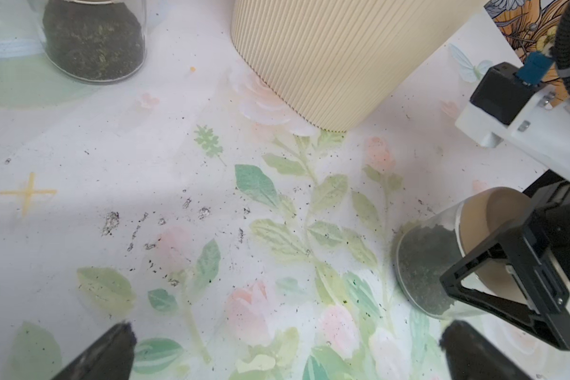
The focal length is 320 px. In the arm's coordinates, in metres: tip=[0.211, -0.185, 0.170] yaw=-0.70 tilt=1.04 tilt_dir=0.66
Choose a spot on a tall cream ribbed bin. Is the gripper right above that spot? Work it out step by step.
Tall cream ribbed bin: at (341, 8)
Where the gripper would land: (217, 355)
Offset right in the picture ≈ 0.052 m
Offset up in the picture ≈ 0.221 m
Picture right, in the arm's axes = (cos(yaw), sin(yaw)) = (cos(-0.70), sin(-0.70)) = (0.765, -0.644)
Picture up, in the arm's axes = (-sin(yaw), cos(yaw)) = (0.644, 0.765)
Move = offset right · picture right + offset up · picture up = 0.052 · (0.765, -0.644) + 0.221 · (0.644, 0.765) = (0.182, 0.136) m
Target = tip + move = (0.211, -0.185) + (0.182, 0.136) = (0.393, -0.049) m
Distance to move = √(0.182² + 0.136²) = 0.227 m
Lined up (within 0.02 m)? 0.227 ≥ 0.02, so no
